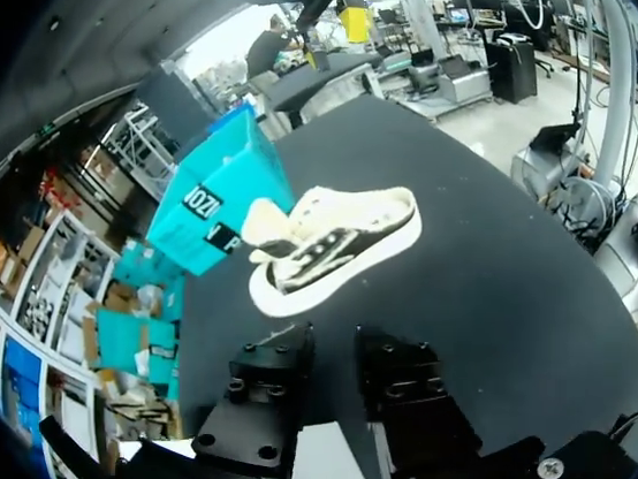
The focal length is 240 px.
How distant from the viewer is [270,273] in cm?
32.9

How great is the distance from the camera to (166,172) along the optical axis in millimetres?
3441

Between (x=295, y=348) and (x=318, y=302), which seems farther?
(x=318, y=302)

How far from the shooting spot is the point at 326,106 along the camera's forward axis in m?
2.936

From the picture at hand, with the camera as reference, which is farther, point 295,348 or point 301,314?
point 301,314

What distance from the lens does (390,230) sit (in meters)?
0.285

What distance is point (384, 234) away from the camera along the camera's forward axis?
0.283 m

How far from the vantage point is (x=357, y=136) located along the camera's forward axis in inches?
21.60

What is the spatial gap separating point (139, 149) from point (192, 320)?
4.118m

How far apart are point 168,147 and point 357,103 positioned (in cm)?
400.1

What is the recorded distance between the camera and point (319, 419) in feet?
0.747

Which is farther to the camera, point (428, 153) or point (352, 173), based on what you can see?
point (352, 173)

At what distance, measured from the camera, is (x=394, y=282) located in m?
0.291

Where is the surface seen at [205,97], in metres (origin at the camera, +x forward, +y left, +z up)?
(1.551, 0.924, 1.125)

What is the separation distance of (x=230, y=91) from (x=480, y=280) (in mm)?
5692

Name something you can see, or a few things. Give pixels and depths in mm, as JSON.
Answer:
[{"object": "shoe", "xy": [333, 244], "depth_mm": 266}]

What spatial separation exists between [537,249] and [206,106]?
6.348 feet

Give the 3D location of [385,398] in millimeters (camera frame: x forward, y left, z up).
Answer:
(63, -20, -51)
